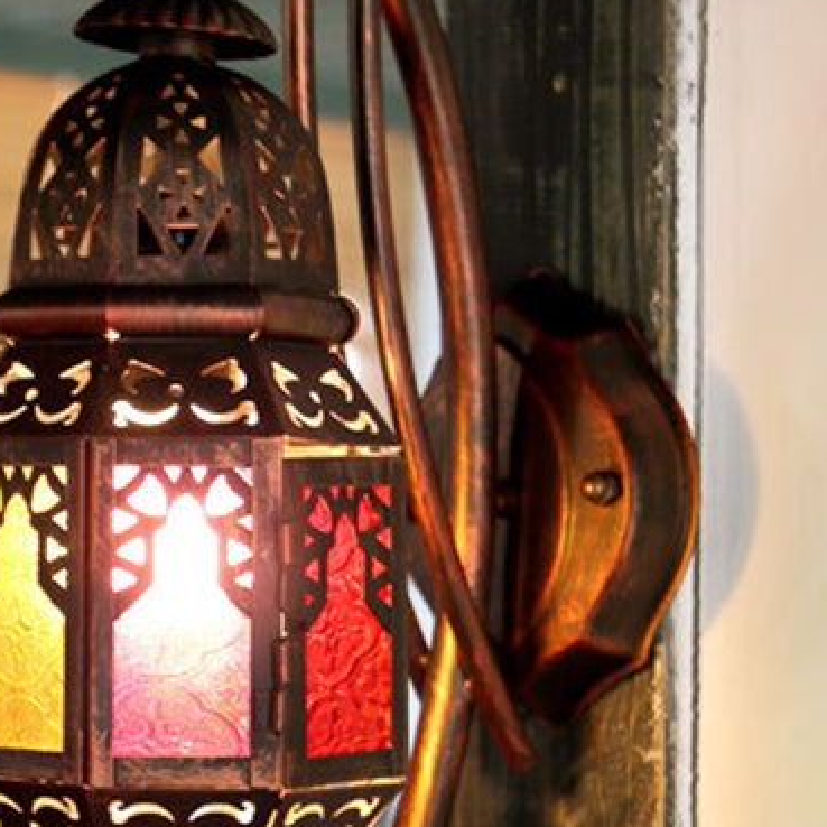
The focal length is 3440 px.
- Is it more than 40 cm from the camera to the lantern at (267,458)? True or false?
- True
- how far pixel (736,43) from the copper finish metal frame at (552,335)
(Unit: cm)
- About 10.9 cm
- the depth at pixel (664,234)? (Unit: cm)
- About 108.6 cm
- What's the distance from my viewpoint to the mounting plate at (588,496)? (Unit: cm)
- About 107.3 cm
- Does the camera see pixel (267,794) at a greater distance than the copper finish metal frame at (552,335)? True or false?
- False
- i need the depth for the curved metal arm at (451,245)
(Unit: cm)
- About 104.4 cm
- Is pixel (736,43) less than 200 cm out from the lens? True or false?
- True
- the depth at pixel (604,200)? (Unit: cm)
- About 110.0 cm
